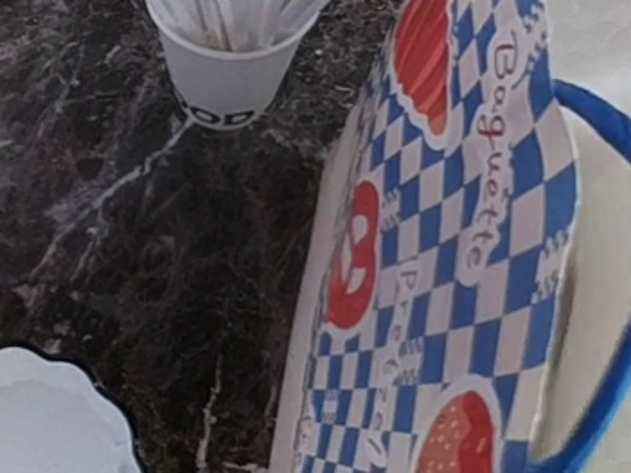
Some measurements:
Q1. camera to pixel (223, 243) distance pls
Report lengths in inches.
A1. 14.3 in.

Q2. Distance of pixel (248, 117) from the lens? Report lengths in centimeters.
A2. 36.6 cm.

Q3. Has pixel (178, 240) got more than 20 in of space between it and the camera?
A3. No.

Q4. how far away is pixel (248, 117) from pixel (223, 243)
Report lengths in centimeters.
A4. 7.6 cm.

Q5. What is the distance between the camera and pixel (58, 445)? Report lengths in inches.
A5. 12.0 in.

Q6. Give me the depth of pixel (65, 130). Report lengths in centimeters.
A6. 36.4 cm.

